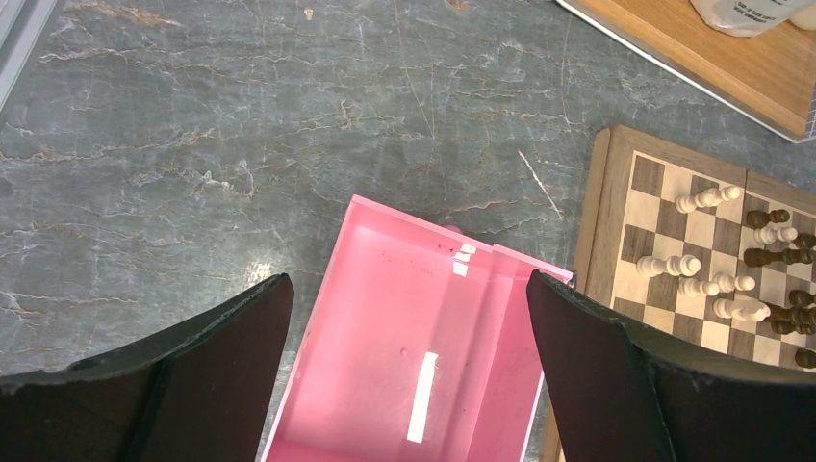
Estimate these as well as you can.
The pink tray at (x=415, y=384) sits 7.2 in from the gripper's fingertips.
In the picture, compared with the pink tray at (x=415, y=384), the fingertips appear higher.
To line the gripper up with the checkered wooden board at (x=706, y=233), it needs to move 10.1 in to the right.
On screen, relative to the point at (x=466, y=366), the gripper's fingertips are higher.
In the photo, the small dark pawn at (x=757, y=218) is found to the right of the gripper.
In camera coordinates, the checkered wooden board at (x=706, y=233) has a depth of 14.1 in.
